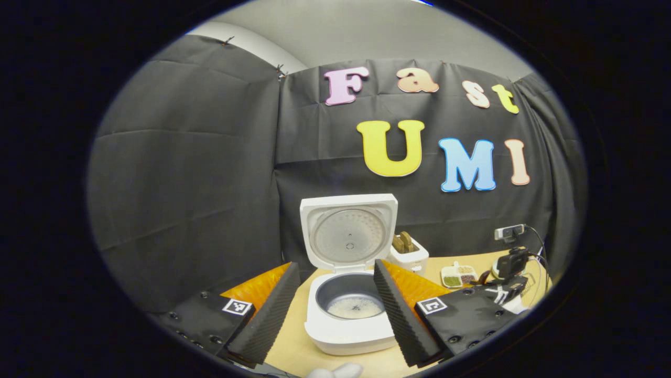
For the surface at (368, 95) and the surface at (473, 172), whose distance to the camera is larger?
the surface at (368, 95)
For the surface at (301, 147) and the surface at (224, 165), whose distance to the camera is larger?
the surface at (301, 147)
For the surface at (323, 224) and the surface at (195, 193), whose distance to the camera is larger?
the surface at (195, 193)
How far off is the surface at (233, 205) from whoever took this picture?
0.741m
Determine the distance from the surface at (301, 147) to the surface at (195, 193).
0.685m
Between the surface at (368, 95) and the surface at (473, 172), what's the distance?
0.806m
